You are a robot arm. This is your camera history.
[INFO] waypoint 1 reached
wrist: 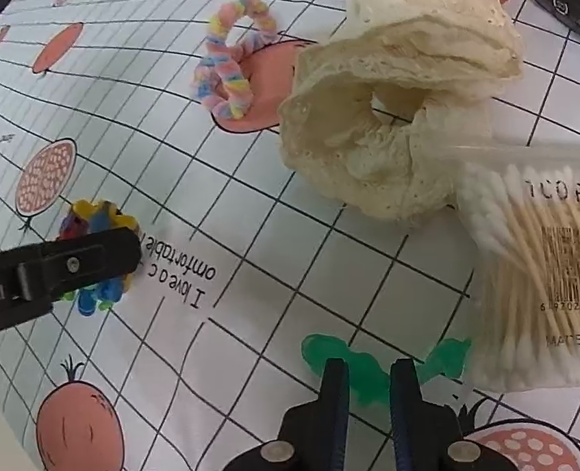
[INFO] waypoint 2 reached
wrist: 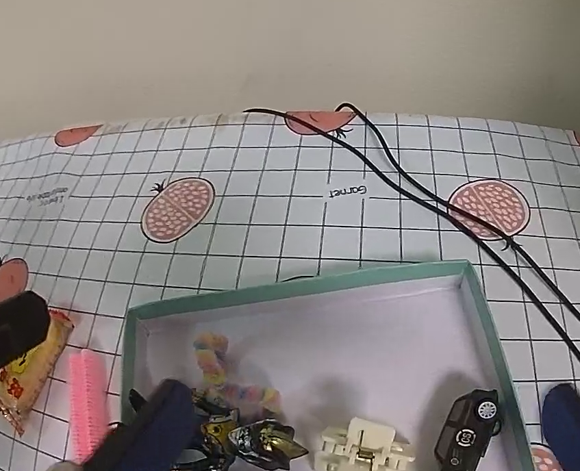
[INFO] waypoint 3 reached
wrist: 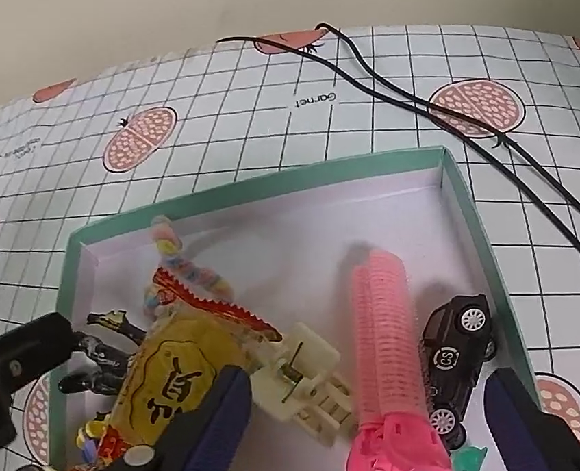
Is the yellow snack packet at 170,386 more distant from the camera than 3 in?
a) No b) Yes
b
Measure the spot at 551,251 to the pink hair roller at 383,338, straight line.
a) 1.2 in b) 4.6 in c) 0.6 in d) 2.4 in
b
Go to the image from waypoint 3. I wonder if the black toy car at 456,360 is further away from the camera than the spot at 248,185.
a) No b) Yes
a
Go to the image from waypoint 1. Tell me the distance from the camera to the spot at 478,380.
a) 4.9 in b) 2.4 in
a
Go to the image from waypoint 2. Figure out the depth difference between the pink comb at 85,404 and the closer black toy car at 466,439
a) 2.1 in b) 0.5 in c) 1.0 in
a
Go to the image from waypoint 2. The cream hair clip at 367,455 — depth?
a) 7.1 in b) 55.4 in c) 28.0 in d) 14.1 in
a
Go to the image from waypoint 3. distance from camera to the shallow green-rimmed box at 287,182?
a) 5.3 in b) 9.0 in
b
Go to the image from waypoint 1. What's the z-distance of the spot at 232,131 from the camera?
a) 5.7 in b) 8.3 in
b
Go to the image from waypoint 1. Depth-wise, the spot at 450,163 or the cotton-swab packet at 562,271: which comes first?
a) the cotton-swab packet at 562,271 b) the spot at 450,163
a
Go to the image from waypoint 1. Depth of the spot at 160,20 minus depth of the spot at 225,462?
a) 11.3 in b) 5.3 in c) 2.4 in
b
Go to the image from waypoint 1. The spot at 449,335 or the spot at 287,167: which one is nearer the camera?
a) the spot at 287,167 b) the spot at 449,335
b
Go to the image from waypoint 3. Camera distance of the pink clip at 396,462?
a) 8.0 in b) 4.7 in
b
